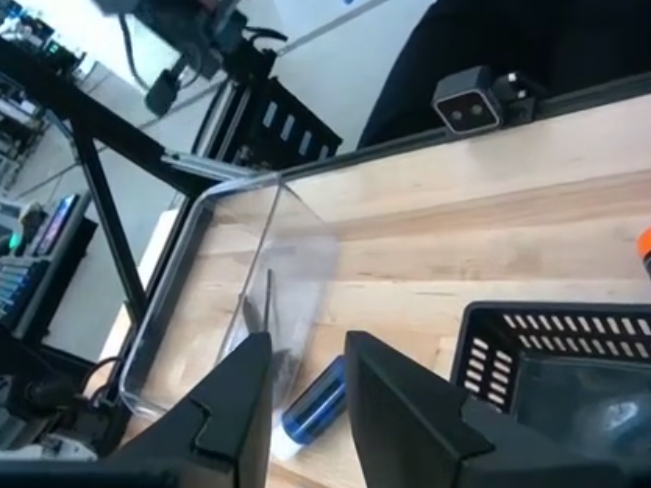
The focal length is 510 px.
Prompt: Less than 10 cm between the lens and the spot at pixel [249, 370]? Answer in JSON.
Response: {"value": true}

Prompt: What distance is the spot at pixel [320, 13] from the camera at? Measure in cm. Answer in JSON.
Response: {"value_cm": 294.9}

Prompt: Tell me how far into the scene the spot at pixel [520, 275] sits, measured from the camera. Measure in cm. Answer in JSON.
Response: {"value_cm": 37.7}

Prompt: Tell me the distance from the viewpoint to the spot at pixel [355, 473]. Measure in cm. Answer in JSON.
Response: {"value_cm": 38.5}

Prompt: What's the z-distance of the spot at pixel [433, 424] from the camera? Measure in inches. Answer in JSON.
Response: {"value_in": 2.6}

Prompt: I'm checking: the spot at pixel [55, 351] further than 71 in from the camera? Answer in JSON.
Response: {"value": false}

